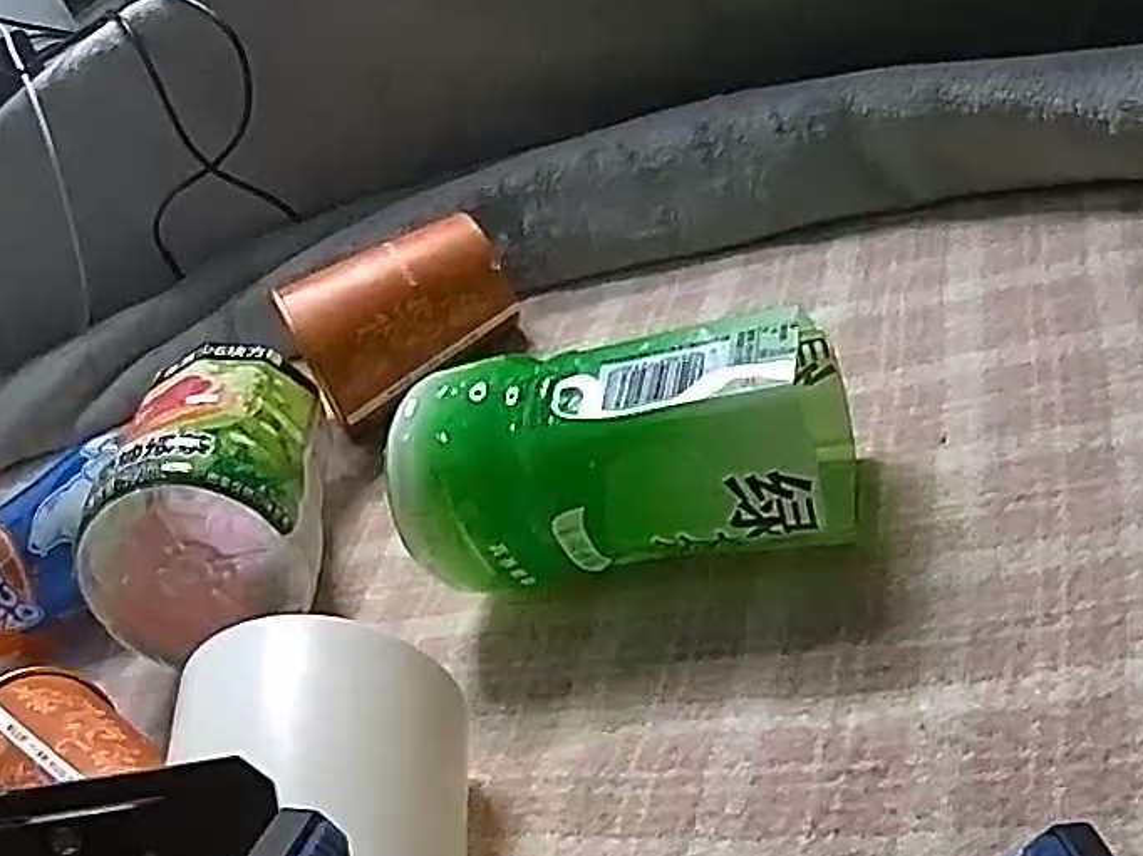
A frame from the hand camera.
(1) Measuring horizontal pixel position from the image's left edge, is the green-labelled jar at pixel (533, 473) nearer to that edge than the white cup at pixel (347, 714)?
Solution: no
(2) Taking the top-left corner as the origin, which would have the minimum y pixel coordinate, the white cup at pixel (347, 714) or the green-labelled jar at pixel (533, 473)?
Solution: the green-labelled jar
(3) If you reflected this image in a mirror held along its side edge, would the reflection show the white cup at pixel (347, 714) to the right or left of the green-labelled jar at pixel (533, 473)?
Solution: right
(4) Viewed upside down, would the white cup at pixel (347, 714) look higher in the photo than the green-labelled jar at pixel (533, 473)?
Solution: yes
